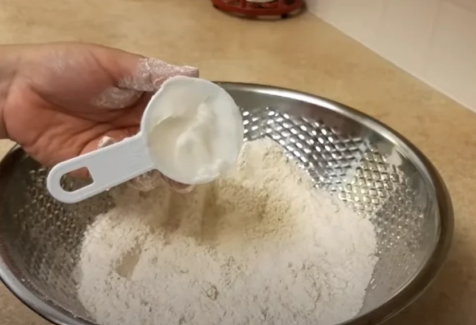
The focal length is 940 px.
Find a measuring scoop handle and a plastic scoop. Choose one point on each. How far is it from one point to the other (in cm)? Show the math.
Measuring scoop handle: pixel (102, 169), depth ~ 53.3 cm
Plastic scoop: pixel (165, 141), depth ~ 56.0 cm
Difference in the image plane ~ 3.7 cm
Depth difference = 56.0 - 53.3 = 2.7 cm
Total distance = sqrt(difference in the image plane**2 + depth difference**2) = sqrt(3.7**2 + 2.7**2) = 4.6 cm
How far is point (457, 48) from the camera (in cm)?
73.6
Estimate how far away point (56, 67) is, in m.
0.596
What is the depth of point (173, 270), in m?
0.586
